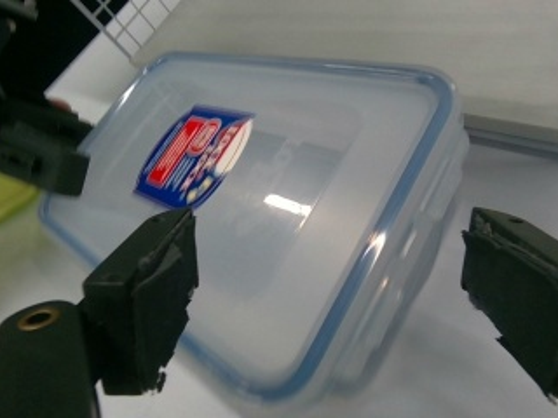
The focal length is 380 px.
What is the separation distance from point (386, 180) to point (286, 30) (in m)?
0.208

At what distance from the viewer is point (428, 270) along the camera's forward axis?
0.163m

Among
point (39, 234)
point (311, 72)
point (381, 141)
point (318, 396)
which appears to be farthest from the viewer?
point (39, 234)

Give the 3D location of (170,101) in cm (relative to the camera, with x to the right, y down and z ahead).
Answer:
(-5.5, -5.5, 19.6)

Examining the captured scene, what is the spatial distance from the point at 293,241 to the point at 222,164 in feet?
0.165

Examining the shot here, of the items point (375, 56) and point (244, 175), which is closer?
point (244, 175)

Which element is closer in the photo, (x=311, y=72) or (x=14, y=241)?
(x=311, y=72)

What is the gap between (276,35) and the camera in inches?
11.15

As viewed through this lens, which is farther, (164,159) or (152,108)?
(152,108)

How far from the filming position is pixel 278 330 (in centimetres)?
10.7

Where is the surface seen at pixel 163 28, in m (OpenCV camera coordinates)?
(-0.118, -0.184, 0.391)

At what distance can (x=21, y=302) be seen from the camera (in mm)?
293

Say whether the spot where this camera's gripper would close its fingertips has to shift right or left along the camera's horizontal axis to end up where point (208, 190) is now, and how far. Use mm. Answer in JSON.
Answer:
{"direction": "left", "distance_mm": 41}

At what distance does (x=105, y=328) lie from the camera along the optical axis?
0.070 meters

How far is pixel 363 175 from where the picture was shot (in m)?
0.120

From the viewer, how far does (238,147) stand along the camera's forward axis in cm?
15.2

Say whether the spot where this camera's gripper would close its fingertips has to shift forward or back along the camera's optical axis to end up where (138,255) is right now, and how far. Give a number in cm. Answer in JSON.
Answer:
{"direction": "back", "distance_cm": 3.6}

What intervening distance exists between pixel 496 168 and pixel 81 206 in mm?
199

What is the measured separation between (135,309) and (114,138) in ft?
0.531

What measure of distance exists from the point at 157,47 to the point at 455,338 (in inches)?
14.22

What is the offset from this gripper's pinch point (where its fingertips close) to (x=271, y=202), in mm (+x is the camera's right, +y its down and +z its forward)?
(-17, -9, 18)

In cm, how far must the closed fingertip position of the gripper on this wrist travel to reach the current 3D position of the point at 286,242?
1.5

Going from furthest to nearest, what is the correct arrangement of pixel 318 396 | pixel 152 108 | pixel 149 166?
1. pixel 152 108
2. pixel 149 166
3. pixel 318 396

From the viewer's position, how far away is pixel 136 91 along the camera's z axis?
0.222 meters

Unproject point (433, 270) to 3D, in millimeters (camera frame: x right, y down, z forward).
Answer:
(67, 27, 162)

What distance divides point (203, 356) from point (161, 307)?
4.5cm

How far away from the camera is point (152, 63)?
0.747 ft
